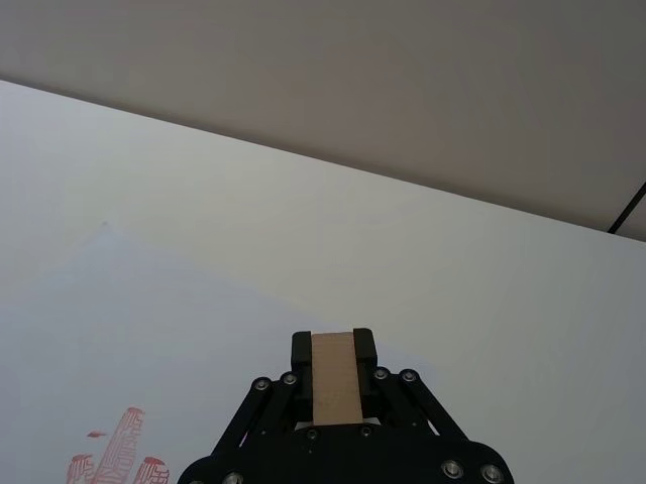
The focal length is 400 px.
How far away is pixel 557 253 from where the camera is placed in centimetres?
22.8

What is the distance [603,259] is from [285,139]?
0.779 ft

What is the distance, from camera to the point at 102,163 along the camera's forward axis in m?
0.26

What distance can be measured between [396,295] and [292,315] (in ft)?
0.18

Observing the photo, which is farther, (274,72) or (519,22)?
(274,72)

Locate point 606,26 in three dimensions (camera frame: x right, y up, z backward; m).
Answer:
(0.151, 0.115, -0.210)

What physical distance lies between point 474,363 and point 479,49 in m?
0.18

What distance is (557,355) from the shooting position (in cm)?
18.7

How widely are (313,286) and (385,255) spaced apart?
0.05 meters

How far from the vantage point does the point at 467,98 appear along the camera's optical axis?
25.9cm

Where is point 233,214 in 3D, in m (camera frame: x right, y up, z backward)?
(-0.052, 0.017, -0.238)

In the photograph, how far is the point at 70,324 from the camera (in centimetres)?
18.5

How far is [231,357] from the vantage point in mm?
179

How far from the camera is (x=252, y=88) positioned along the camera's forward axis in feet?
1.00

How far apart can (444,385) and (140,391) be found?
0.13 m

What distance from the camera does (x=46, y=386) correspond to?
0.543 ft

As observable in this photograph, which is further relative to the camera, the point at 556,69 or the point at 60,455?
the point at 556,69

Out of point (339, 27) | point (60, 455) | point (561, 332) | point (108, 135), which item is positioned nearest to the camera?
point (60, 455)

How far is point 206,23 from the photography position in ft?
0.93

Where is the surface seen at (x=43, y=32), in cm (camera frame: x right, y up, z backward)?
(-23.6, 17.9, -33.6)

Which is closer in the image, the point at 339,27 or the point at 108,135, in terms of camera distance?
the point at 339,27

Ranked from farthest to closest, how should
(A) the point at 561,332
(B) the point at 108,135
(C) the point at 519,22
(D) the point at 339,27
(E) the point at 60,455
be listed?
1. (B) the point at 108,135
2. (D) the point at 339,27
3. (C) the point at 519,22
4. (A) the point at 561,332
5. (E) the point at 60,455
